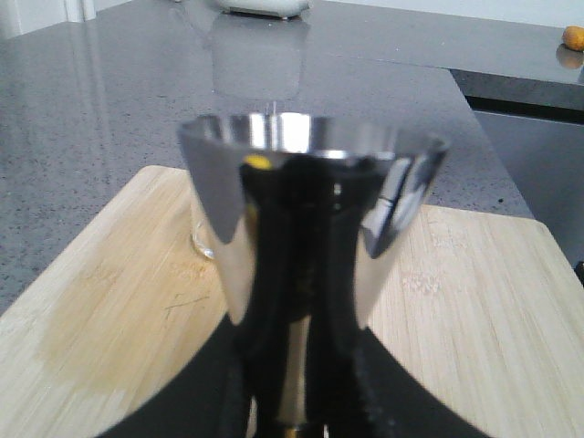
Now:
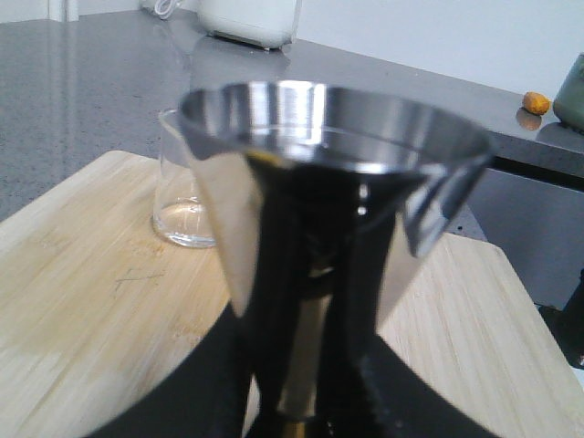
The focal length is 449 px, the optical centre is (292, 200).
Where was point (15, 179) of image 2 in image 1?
[60, 206]
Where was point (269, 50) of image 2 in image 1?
[288, 19]
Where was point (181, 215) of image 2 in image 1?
hidden
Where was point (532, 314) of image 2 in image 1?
[580, 297]
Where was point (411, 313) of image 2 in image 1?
[454, 310]
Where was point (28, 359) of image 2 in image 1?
[97, 399]
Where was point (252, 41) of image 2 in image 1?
[269, 12]
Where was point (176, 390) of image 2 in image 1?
on the gripper
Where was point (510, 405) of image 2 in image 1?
[559, 402]
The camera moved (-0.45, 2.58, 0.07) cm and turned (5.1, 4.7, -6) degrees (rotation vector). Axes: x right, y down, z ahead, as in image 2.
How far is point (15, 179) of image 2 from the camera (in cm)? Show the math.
Same point in image 1: (60, 206)
Lens distortion: small
Without the rotation = (60, 206) rotated by (-5.1, -4.7, 6) degrees = (9, 220)
Disparity in y = 220 - 179 = 41 px
Pixels from centre = 220 - 200 = 20 px
Depth = (focal length × move down - pixels from centre × move ahead) / disparity = (449 × 2.58 - 20 × 0.07) / 41 = (1158.42 - 1.4) / 41 = 1157.02 / 41 = 28.2 cm
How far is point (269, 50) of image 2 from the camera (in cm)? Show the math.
Same point in image 1: (288, 19)
Lens distortion: small
Without the rotation = (288, 19) rotated by (-5.1, -4.7, 6) degrees = (268, 62)
Disparity in y = 62 - 50 = 12 px
Pixels from centre = 62 - 200 = -138 px
Depth = (focal length × move down - pixels from centre × move ahead) / disparity = (449 × 2.58 - (-138) × 0.07) / 12 = (1158.42 - (-9.66)) / 12 = 1168.08 / 12 = 97.3 cm
